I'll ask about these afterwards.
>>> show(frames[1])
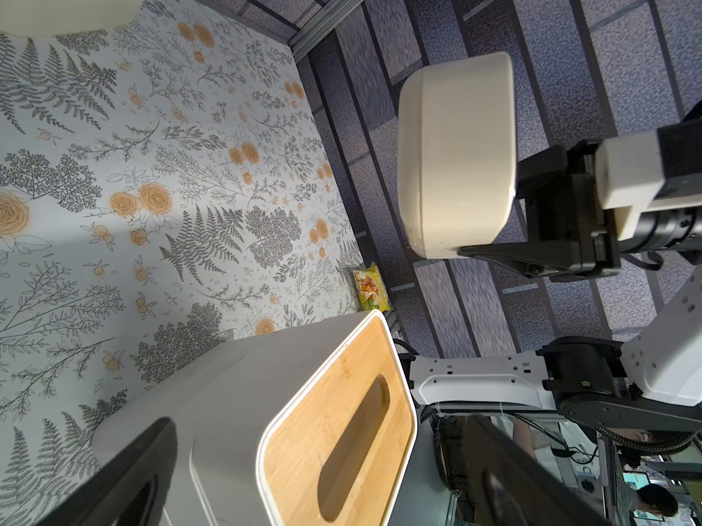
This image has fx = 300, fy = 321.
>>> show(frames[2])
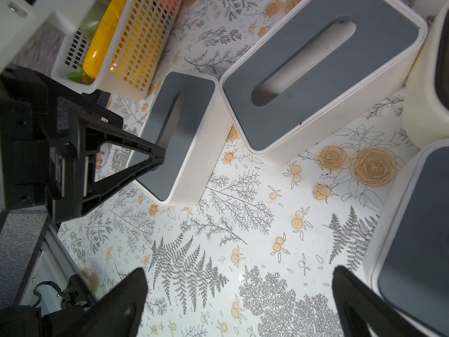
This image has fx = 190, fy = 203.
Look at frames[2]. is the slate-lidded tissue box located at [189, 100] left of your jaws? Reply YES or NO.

YES

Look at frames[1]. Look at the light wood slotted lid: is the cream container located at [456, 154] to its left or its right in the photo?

right

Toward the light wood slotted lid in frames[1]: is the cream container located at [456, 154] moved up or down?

down

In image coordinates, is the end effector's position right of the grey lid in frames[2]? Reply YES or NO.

NO

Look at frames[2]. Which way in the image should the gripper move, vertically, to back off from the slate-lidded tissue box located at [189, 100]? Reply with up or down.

down

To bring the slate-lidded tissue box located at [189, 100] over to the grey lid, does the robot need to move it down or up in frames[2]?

down

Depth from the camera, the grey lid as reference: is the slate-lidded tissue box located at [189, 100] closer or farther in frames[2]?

farther

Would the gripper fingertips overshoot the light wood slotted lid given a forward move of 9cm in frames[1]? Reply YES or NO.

YES

